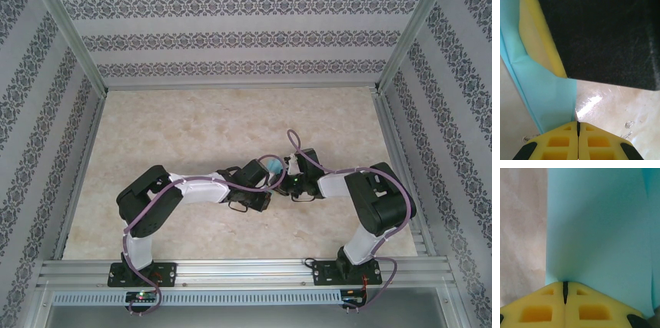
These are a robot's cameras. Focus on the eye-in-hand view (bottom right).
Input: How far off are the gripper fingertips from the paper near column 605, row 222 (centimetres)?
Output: 4.2
